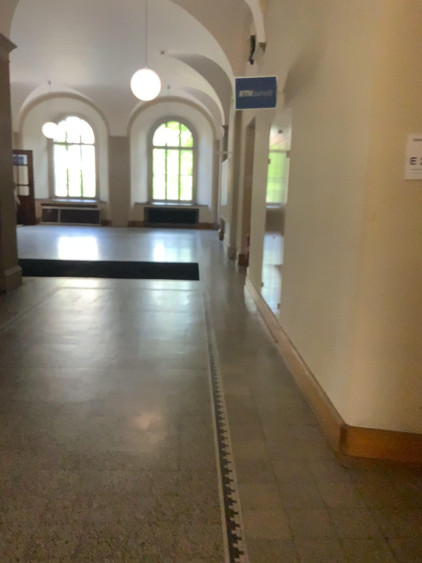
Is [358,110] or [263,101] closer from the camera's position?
[358,110]

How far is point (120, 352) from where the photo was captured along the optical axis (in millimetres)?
4180

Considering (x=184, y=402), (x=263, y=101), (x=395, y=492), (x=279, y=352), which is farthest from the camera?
(x=263, y=101)

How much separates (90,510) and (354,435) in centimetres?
140

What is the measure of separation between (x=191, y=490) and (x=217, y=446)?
1.41 feet

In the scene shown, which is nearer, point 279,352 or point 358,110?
point 358,110

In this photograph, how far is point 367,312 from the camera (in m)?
2.46

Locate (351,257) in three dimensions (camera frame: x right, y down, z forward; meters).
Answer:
(0.74, -0.09, 2.48)

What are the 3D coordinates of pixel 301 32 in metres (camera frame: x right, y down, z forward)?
(0.74, -1.98, 3.87)

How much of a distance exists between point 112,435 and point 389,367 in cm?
161

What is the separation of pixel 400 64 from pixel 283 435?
6.91 feet

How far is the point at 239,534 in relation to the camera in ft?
6.66

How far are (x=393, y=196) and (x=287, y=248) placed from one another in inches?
78.3

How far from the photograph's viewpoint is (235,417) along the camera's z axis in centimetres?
306

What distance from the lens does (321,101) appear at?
3.20m

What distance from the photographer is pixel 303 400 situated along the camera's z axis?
11.0ft

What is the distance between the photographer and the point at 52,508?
2162 millimetres

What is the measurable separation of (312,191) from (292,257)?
82 cm

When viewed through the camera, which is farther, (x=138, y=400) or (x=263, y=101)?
(x=263, y=101)

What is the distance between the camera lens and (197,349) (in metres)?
4.31

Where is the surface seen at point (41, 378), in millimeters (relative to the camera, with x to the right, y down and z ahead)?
(-1269, 776, 3568)

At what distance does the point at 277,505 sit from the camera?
7.27ft

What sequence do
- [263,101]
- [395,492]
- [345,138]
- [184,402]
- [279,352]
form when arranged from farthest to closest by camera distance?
[263,101] → [279,352] → [184,402] → [345,138] → [395,492]
